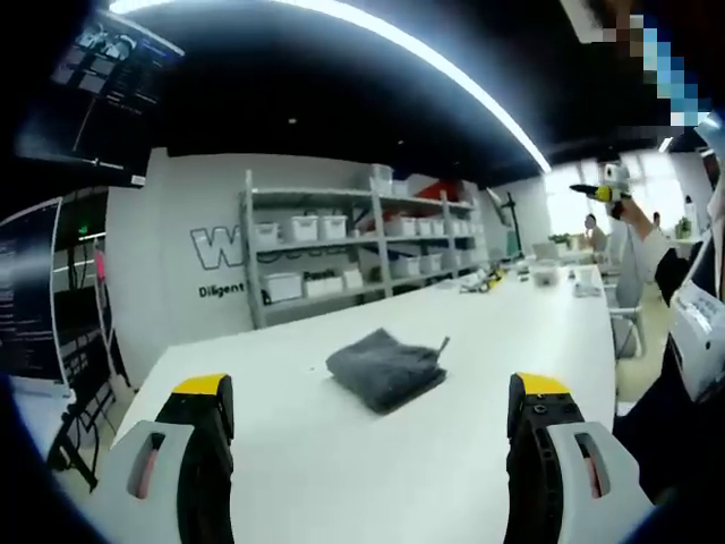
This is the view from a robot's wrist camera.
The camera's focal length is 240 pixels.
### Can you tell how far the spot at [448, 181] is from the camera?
5.05 m

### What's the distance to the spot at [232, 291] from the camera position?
2.41 m

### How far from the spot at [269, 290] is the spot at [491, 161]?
4.78 m

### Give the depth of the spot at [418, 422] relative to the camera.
0.29 m

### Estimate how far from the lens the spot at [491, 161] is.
4.20 m

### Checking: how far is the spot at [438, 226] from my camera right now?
3.65 m

